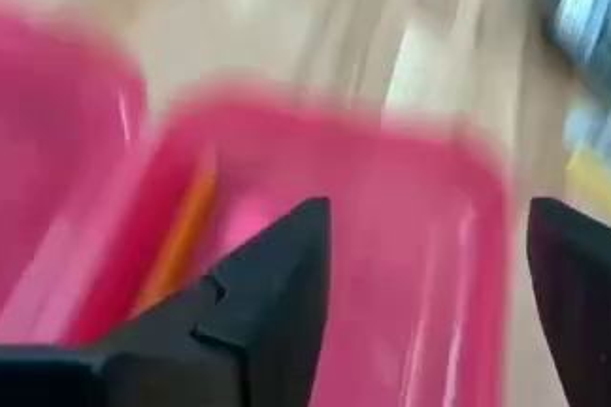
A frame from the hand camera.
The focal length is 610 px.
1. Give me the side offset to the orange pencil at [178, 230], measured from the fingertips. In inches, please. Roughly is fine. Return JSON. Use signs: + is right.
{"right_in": -4}
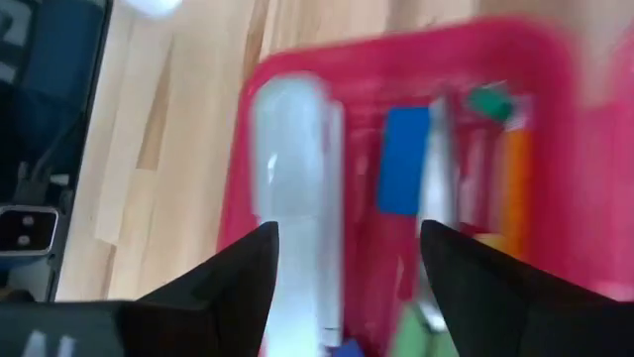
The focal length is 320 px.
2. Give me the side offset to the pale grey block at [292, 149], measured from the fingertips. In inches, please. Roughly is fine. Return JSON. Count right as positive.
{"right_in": -1}
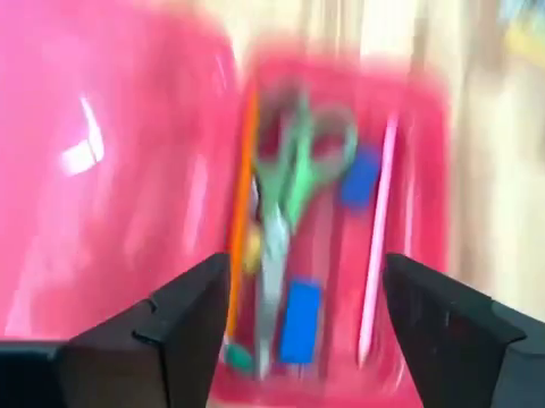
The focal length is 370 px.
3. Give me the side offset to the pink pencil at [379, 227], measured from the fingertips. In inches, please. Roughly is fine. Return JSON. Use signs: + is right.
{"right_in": 2}
